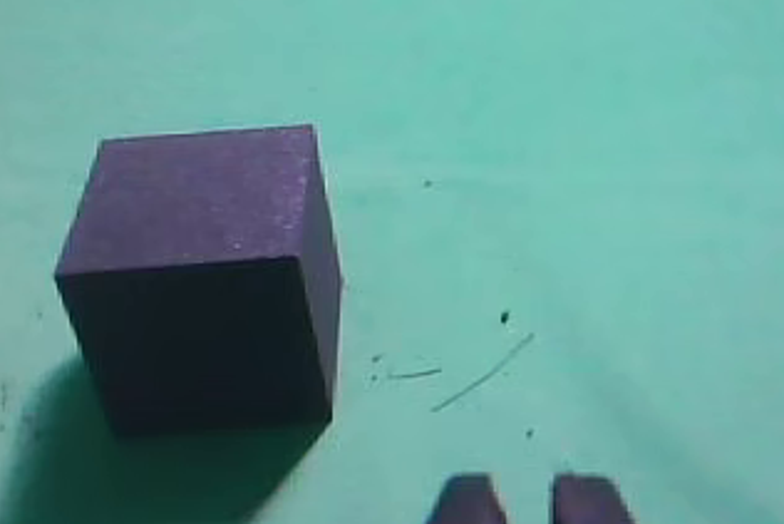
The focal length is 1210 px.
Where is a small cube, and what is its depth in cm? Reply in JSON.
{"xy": [199, 266], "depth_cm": 27.7}
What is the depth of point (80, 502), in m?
0.292
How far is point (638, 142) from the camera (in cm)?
40.6
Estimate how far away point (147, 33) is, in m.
0.478
